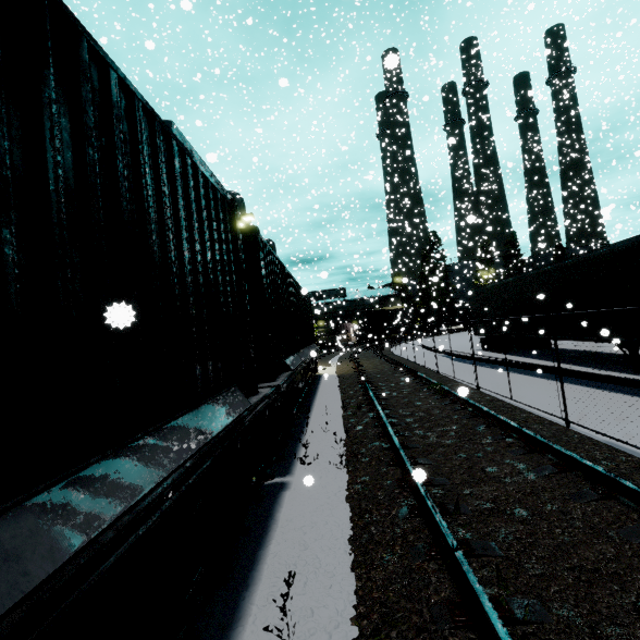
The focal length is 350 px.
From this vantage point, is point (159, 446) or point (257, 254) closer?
point (159, 446)

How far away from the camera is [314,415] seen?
361 inches

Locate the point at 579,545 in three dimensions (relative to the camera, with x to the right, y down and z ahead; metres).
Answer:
(2.35, 2.05, 3.15)

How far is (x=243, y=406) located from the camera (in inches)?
143

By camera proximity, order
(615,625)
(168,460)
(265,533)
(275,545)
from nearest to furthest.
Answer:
(168,460) → (615,625) → (275,545) → (265,533)

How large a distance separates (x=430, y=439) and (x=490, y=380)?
7.44 m

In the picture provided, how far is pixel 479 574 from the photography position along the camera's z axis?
9.66 feet

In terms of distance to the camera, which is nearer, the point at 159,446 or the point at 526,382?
the point at 159,446

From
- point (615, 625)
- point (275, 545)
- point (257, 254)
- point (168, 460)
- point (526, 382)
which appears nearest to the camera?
point (168, 460)

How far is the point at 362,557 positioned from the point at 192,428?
88.3 inches

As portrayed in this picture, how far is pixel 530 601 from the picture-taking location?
2.60m

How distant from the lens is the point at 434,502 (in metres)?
4.05

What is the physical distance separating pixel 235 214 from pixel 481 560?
4.67m

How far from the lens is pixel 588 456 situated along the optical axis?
4.93m

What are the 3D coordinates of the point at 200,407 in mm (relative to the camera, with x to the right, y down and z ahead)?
(-980, 726, 2882)

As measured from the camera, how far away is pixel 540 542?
128 inches

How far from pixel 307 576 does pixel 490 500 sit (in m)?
2.31

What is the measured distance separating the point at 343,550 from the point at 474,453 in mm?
2967

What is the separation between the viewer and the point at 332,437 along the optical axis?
7.37 m

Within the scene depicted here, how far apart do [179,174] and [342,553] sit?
13.0 feet

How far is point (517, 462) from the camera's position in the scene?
5.02m

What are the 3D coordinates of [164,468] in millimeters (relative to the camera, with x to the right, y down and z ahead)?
(-890, 857, 2015)

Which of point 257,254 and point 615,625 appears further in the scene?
point 257,254
